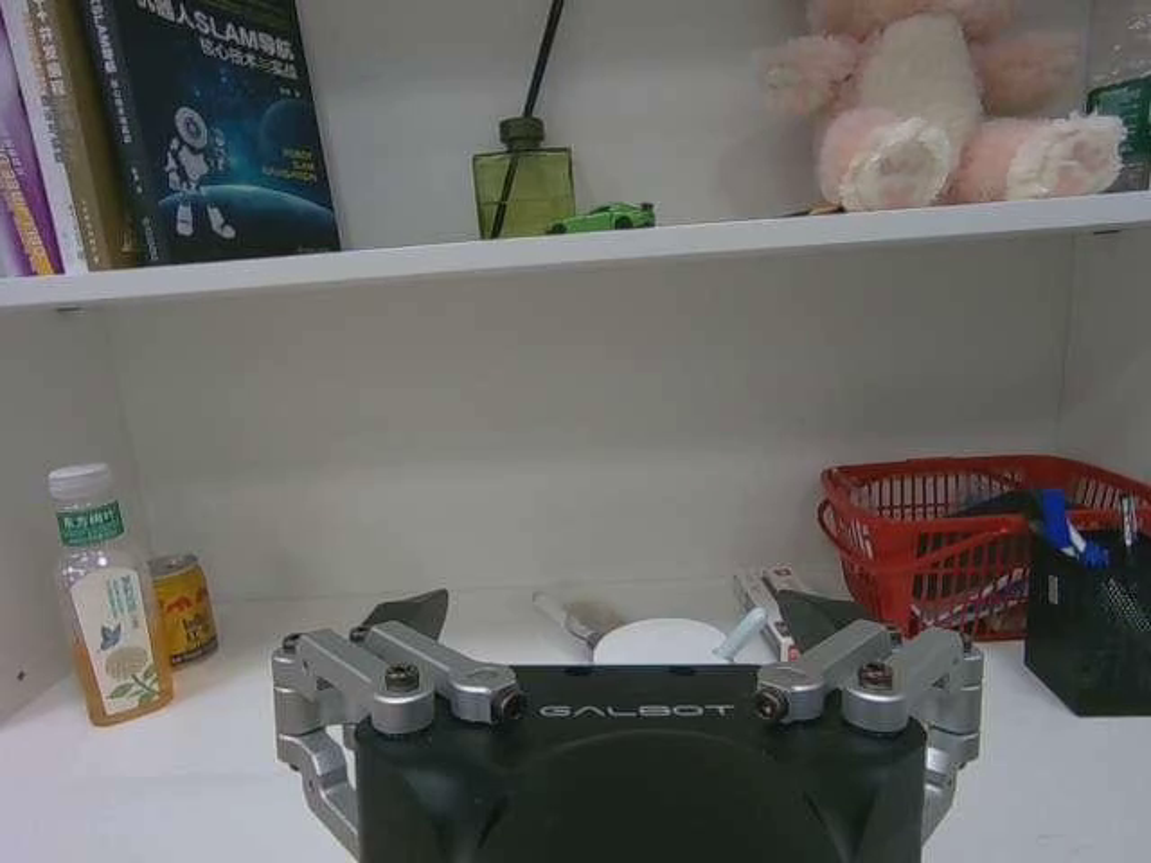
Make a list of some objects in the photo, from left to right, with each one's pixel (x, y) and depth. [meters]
- purple book: [27, 243], 0.531 m
- clear tea bottle: [103, 583], 0.538 m
- yellow can: [178, 581], 0.629 m
- dark blue book: [211, 105], 0.553 m
- green glass diffuser bottle: [522, 189], 0.636 m
- green toy car: [612, 216], 0.506 m
- white round plate: [655, 640], 0.435 m
- red plastic basket: [916, 567], 0.557 m
- pink teddy bear: [918, 99], 0.529 m
- black mesh pen holder: [1088, 631], 0.467 m

